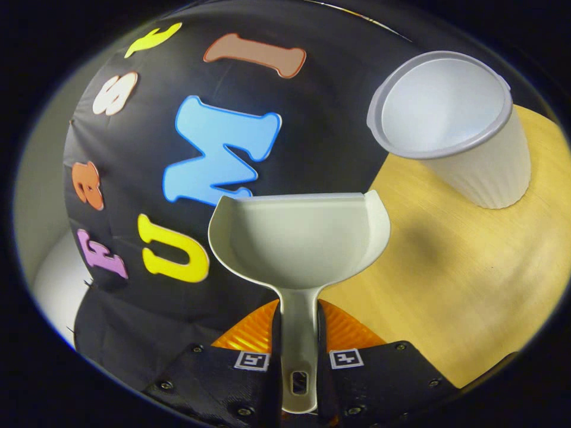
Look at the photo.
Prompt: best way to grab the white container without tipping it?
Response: grip both sides below the rim

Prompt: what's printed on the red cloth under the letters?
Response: the cloth is black, not red

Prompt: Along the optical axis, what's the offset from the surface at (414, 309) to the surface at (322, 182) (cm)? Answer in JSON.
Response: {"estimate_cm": 29.1}

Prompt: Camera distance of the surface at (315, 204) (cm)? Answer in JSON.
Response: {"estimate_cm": 18.7}

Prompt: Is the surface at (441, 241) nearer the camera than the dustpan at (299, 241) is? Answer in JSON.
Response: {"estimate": false}

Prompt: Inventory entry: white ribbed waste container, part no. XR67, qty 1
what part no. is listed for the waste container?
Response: The listed part number is XR67.

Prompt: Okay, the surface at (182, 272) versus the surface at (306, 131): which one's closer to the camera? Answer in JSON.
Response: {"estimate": "surface at (306, 131)"}

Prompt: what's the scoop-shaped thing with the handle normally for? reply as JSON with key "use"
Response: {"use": "collecting swept-up dust and debris"}

